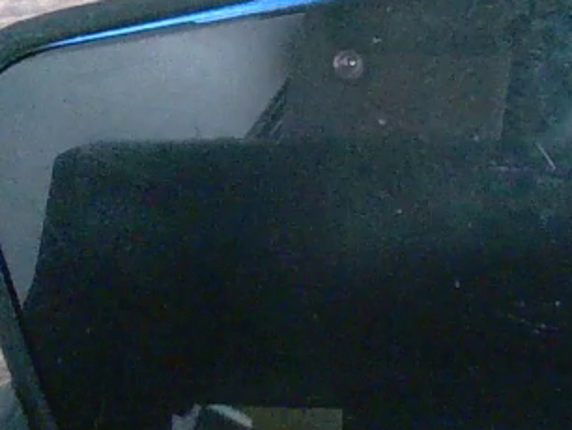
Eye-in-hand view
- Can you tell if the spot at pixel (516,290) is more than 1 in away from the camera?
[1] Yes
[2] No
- 1
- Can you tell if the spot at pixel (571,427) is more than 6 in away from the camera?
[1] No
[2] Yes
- 1
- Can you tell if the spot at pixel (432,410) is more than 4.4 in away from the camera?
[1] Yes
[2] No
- 2
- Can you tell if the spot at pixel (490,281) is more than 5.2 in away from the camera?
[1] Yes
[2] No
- 2
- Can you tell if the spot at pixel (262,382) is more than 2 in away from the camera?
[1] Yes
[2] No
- 1
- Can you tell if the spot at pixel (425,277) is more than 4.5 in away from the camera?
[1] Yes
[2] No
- 2
